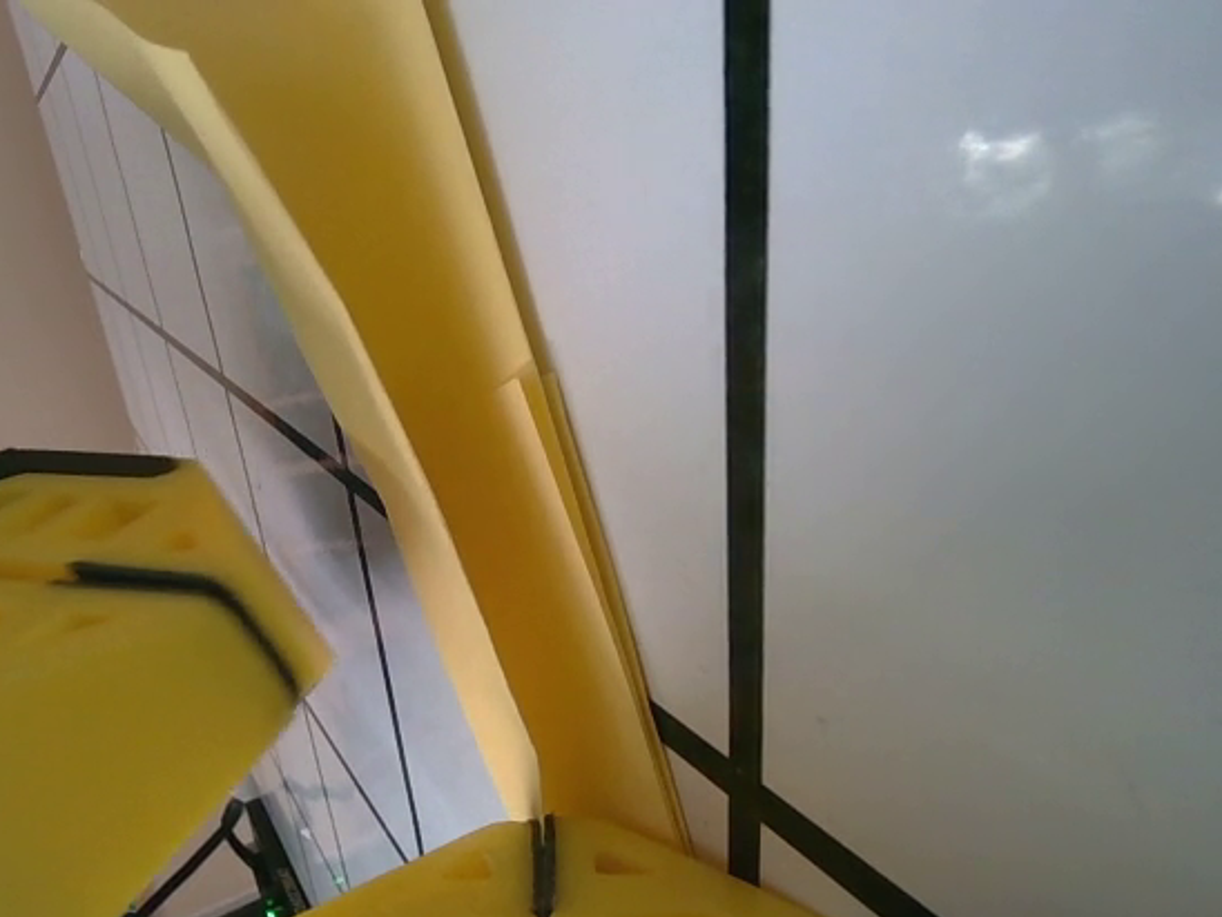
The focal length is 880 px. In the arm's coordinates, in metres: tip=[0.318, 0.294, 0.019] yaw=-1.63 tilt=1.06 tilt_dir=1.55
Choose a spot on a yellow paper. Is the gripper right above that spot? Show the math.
Yellow paper: pixel (440, 447)
Going straight down, the gripper lands at: (623, 834)
Error right in the image ≈ -0.021 m
Error up in the image ≈ 0.041 m
Image right, in the arm's axes = (cos(yaw), sin(yaw)) = (cos(-1.63), sin(-1.63)) = (-0.059, -0.998)
Image up, in the arm's axes = (-sin(yaw), cos(yaw)) = (0.998, -0.059)
Move = error right * image right + error up * image up = -0.021 * (-0.059, -0.998) + 0.041 * (0.998, -0.059) = (0.042, 0.019) m
Goal = tip + move = (0.318, 0.294) + (0.042, 0.019) = (0.360, 0.313) m
Length of the move = sqrt(0.042^2 + 0.019^2) = 0.046 m
Lined up (within 0.02 m)? 0.046 >= 0.02, so no
